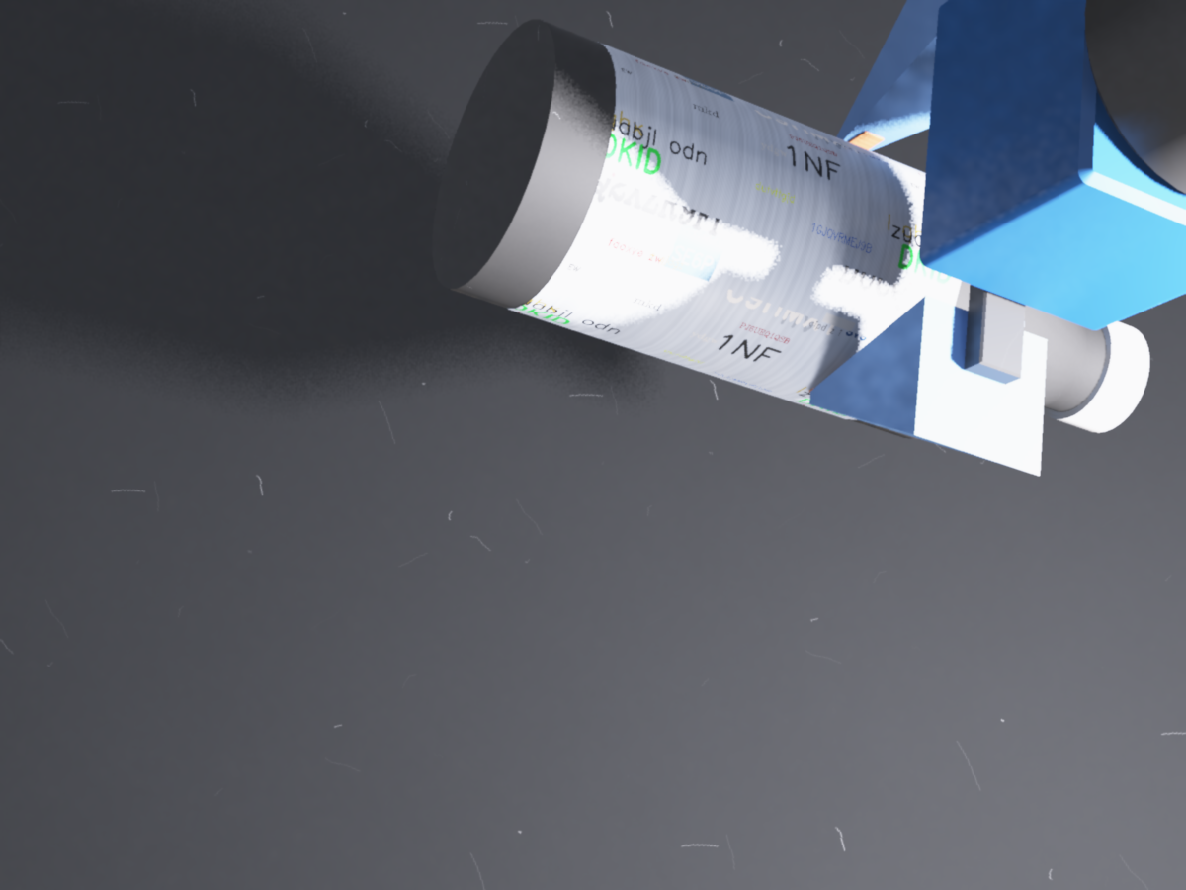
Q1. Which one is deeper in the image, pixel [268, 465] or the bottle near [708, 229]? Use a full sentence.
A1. For the bottle near [708, 229] versus pixel [268, 465], the deeper object is pixel [268, 465].

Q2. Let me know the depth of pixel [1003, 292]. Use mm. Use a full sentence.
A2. The range from the camera to pixel [1003, 292] is 378 millimeters.

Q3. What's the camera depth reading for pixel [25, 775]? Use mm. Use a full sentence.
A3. From the lens, pixel [25, 775] is about 672 millimeters away.

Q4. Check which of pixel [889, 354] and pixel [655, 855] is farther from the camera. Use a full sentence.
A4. Depth comparison of pixel [889, 354] and pixel [655, 855]: the farther is pixel [655, 855].

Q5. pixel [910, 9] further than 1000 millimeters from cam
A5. no

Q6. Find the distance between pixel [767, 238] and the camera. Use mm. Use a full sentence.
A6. From the lens, pixel [767, 238] is about 411 millimeters away.

